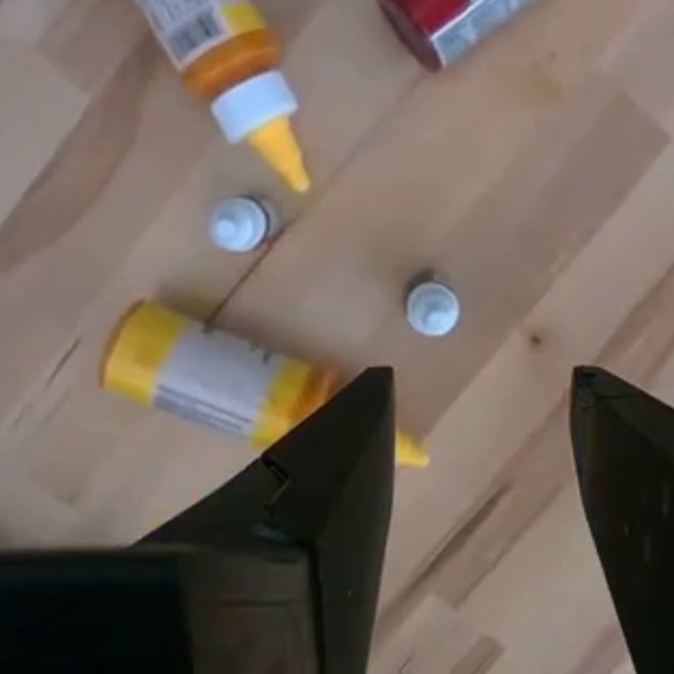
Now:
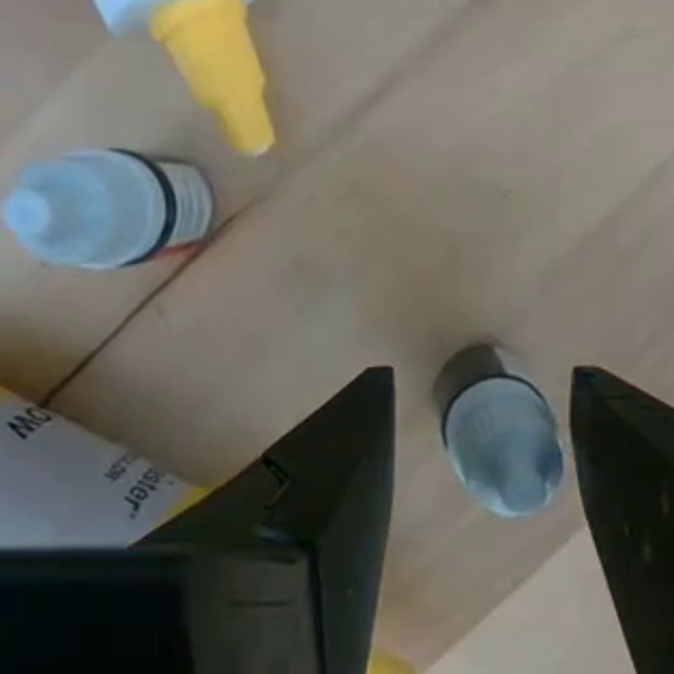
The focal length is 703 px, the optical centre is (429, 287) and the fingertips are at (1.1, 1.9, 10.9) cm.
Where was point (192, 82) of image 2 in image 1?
[269, 162]
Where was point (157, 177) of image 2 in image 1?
[260, 207]
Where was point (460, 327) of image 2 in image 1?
[411, 263]
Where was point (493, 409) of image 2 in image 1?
[427, 295]
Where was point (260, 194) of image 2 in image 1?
[300, 210]
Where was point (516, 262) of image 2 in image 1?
[435, 229]
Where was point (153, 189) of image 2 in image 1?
[264, 215]
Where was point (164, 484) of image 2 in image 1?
[273, 355]
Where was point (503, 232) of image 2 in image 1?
[427, 215]
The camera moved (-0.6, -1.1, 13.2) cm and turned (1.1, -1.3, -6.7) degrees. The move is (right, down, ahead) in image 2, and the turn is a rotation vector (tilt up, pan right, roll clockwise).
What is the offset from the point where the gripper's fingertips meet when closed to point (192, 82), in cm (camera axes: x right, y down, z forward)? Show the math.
Match in image 1: (269, 162)
Lens distortion: small
Without the rotation = (269, 162) rotated by (-1.1, 1.3, 6.7) degrees = (301, 160)
Parallax in x = 301 - 192 = 109 px
Pixels from centre = 301 - 429 = -128 px
Depth = (focal length * move right - pixels from centre * move ahead) / parallax = (703 * (-0.6) - (-128) * 13.2) / 109 = (-421.8 - (-1689.6)) / 109 = 1267.8 / 109 = 11.6 cm
Right of the camera = (x - centre x) * depth / focal length = (192 - 429) * 11.6 / 703 = -3.9 cm
Down from the camera = (y - centre y) * depth / focal length = (82 - 287) * 11.6 / 703 = -3.4 cm
From the fingertips = (right, down, depth) - fingertips = (-3.9, -3.4, 11.6) - (1.1, 1.9, 10.9) = (-5.0, -5.3, 0.7) cm
Would closing now pinch that exact spot? no
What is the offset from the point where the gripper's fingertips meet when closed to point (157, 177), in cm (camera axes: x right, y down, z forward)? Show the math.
Match in image 1: (260, 207)
Lens distortion: small
Without the rotation = (260, 207) rotated by (-1.1, 1.3, 6.7) degrees = (287, 203)
Parallax in x = 287 - 157 = 130 px
Pixels from centre = 287 - 429 = -142 px
Depth = (focal length * move right - pixels from centre * move ahead) / parallax = (703 * (-0.6) - (-142) * 13.2) / 130 = (-421.8 - (-1874.4)) / 130 = 1452.6 / 130 = 11.2 cm
Right of the camera = (x - centre x) * depth / focal length = (157 - 429) * 11.2 / 703 = -4.3 cm
Down from the camera = (y - centre y) * depth / focal length = (177 - 287) * 11.2 / 703 = -1.8 cm
From the fingertips = (right, down, depth) - fingertips = (-4.3, -1.8, 11.2) - (1.1, 1.9, 10.9) = (-5.4, -3.7, 0.3) cm
Would closing now pinch that exact spot? no
